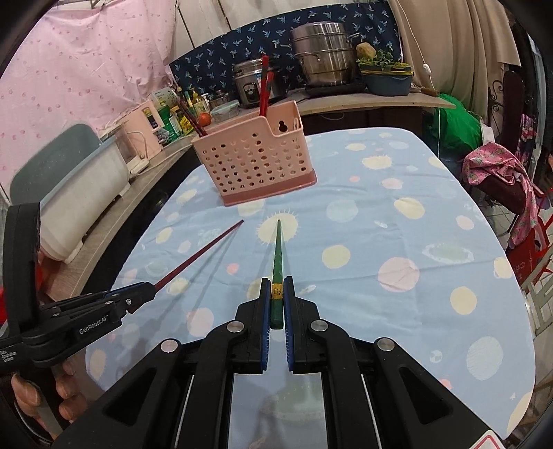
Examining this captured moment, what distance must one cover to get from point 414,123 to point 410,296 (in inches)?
35.05

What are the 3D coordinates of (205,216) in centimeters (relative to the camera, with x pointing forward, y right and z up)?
(40.6, -14.2, 3.2)

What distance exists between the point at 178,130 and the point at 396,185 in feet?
3.319

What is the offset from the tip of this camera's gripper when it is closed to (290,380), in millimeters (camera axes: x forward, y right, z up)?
(36, 10, -103)

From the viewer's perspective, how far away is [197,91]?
1.164 metres

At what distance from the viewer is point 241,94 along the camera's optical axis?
920mm

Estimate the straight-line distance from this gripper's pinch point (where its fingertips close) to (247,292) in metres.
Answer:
0.137

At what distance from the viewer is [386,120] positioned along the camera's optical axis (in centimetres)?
73.8

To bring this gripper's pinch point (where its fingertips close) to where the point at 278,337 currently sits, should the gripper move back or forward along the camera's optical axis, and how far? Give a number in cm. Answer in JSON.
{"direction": "forward", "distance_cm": 7.4}

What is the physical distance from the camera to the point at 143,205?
698 mm

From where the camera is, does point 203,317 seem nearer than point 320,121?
Yes

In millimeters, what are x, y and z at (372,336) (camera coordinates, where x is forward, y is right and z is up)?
(172, 89, -99)

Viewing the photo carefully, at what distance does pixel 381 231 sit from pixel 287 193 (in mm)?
181

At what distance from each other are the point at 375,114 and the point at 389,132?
36.9cm

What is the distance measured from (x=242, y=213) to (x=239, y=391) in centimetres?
28.0

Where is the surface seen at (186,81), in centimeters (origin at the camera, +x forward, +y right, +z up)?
(109.0, -61.8, 102.4)

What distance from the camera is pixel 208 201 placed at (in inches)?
17.80

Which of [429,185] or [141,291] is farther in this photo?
[429,185]

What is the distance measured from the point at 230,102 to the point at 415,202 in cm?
105.6

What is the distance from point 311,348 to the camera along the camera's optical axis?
0.224 feet

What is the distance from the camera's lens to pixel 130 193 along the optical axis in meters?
0.515

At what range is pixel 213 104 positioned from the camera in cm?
108.0

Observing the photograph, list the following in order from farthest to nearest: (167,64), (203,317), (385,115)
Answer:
(167,64) > (385,115) > (203,317)

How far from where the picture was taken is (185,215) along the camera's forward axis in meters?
0.439

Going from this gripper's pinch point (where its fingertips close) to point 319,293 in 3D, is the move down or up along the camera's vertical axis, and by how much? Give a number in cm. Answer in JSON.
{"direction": "down", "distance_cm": 3.0}

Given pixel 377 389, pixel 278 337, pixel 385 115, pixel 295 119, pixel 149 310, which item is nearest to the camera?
pixel 377 389

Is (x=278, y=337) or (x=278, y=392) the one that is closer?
(x=278, y=392)
